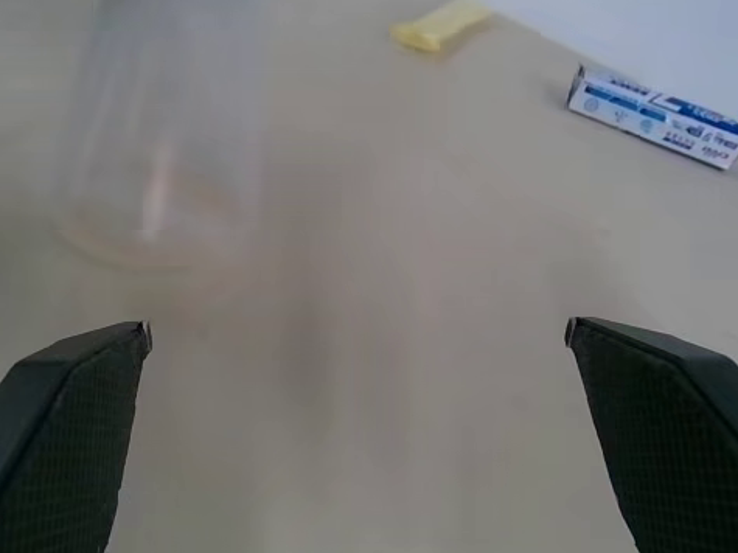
Judge whether the spot at pixel 337,496 lies more than 30 centimetres away from the camera. Reply YES or NO. NO
The spot at pixel 634,87 is further than the spot at pixel 707,480 by how much? Tell me briefly. Approximately 51.6 centimetres.
What's the z-distance of the spot at pixel 334,522 from the camera? Answer in a sentence. It's about 18.5 centimetres away.
